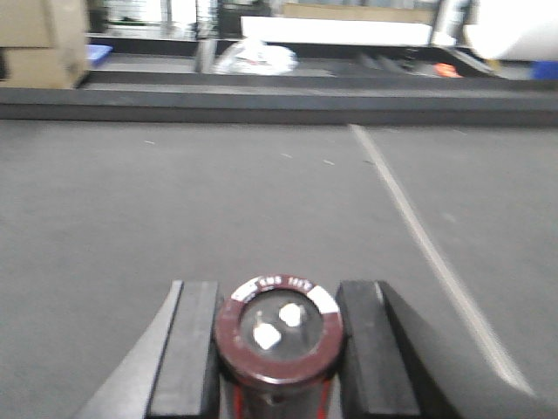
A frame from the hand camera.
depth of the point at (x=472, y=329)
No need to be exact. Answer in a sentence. The depth is 55 centimetres.
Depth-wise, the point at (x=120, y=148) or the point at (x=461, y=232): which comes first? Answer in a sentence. The closer one is the point at (x=461, y=232).
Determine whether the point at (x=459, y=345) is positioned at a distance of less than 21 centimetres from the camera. No.
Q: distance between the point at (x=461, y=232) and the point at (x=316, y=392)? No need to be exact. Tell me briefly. About 69 centimetres apart.
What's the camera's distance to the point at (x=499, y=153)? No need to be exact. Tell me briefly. Around 99 centimetres.
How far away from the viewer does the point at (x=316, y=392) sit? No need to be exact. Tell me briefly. About 10 centimetres.
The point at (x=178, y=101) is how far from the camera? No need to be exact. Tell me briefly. Maybe 103 centimetres.
